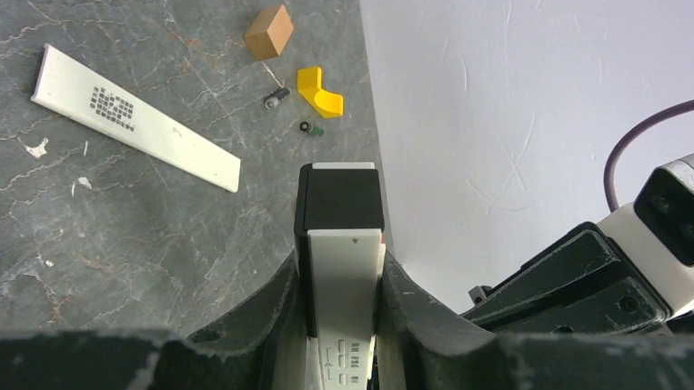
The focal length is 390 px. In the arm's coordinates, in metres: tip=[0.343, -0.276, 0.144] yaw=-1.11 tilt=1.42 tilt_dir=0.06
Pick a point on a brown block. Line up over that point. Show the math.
Brown block: pixel (269, 32)
Going straight down, the gripper lands at: (94, 272)
Gap right in the picture ≈ 0.098 m
Gap up in the picture ≈ 0.208 m
Picture right, in the arm's axes = (cos(yaw), sin(yaw)) = (cos(-1.11), sin(-1.11)) = (0.445, -0.896)
Picture up, in the arm's axes = (-sin(yaw), cos(yaw)) = (0.896, 0.445)
Move = gap right * picture right + gap up * picture up = 0.098 * (0.445, -0.896) + 0.208 * (0.896, 0.445) = (0.230, 0.005) m
New position = tip + move = (0.343, -0.276) + (0.230, 0.005) = (0.573, -0.271) m
Distance to move = sqrt(0.230^2 + 0.005^2) = 0.230 m
Lined up already (within 0.02 m)? 0.230 >= 0.02, so no
